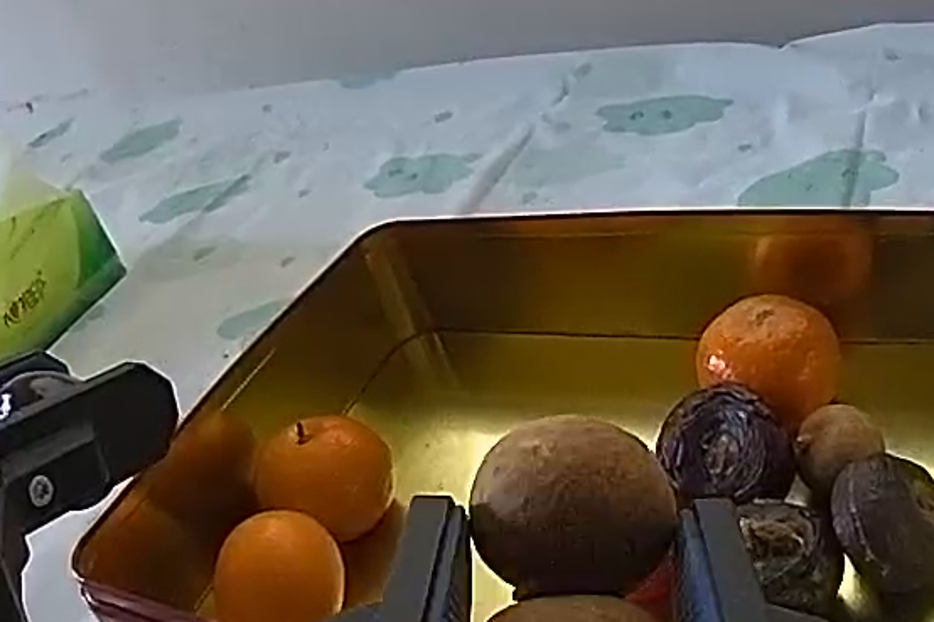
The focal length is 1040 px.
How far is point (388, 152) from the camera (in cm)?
55.0
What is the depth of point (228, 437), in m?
0.300
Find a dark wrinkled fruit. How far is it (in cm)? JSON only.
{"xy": [894, 521], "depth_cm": 22.3}
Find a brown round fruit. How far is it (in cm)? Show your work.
Pixel: (567, 499)
Opposite edges: (469, 507), (673, 503)
Apparent span = √((673 − 469)² + (507 − 503)²) = 204 px
True span ≈ 2.4 cm
Depth = focal length × true span ÷ apparent span = 1040 × 2.4 ÷ 204 = 12.2 cm
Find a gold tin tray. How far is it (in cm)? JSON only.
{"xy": [445, 331], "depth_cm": 37.7}
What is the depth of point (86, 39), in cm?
97.0
